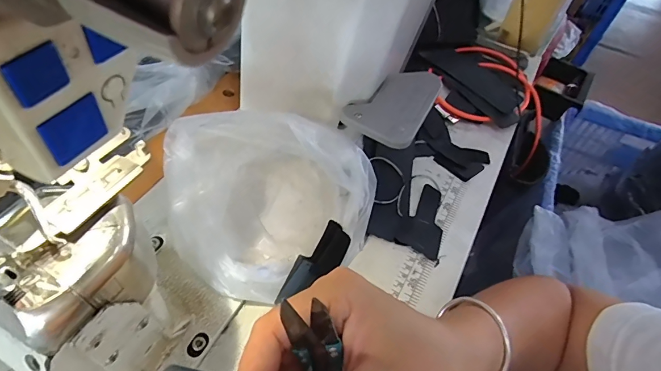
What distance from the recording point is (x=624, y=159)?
2.702 feet

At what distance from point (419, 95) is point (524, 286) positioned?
194 millimetres

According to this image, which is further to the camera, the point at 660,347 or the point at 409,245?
the point at 409,245

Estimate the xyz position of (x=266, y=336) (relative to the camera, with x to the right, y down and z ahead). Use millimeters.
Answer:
(-26, 61, 156)

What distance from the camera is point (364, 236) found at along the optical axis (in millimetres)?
378

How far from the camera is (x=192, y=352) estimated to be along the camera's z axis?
29.5cm

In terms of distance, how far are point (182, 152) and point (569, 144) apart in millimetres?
860

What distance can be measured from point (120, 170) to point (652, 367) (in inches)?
12.24

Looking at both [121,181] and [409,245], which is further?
[409,245]

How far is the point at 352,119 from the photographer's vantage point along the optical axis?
35.3 cm

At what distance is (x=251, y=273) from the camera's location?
313 mm

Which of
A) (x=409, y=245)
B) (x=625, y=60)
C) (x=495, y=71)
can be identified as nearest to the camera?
(x=409, y=245)

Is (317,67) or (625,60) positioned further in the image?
(625,60)

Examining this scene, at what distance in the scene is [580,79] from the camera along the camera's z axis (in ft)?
2.32

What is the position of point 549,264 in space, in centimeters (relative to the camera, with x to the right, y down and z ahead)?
(32.4, 11.7, 56.8)

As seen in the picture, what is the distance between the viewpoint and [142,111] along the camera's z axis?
1.257 ft

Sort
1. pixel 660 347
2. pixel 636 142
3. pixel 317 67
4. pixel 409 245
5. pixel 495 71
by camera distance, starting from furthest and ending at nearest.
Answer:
pixel 636 142, pixel 495 71, pixel 409 245, pixel 317 67, pixel 660 347

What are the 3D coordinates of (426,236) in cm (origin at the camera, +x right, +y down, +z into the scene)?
(9.6, 5.1, 38.6)

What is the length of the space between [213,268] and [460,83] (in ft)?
1.32

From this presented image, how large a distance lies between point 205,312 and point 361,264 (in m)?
0.14

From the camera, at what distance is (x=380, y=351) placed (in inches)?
6.37

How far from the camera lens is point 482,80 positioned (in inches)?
20.20

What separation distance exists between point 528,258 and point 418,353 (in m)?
0.47
